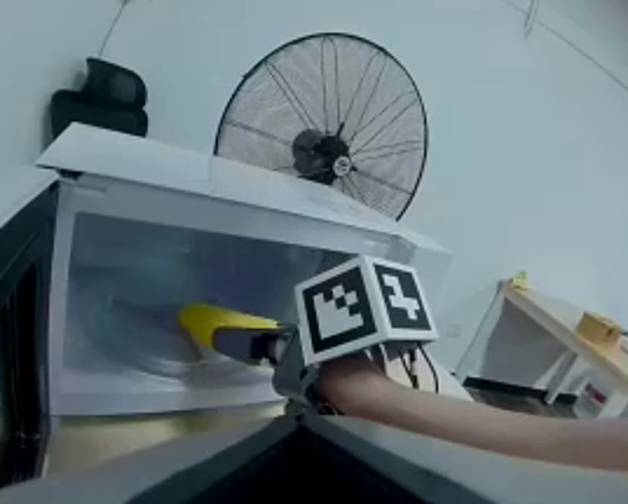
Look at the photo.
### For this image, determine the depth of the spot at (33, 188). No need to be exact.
6 inches

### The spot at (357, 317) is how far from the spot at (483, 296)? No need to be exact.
79 inches

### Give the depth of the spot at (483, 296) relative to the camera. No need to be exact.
78 inches

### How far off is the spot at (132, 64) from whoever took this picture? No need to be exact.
55 inches

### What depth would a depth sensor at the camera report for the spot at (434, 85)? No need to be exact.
62 inches

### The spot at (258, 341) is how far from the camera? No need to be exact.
12 inches

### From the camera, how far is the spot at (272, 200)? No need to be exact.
13 inches

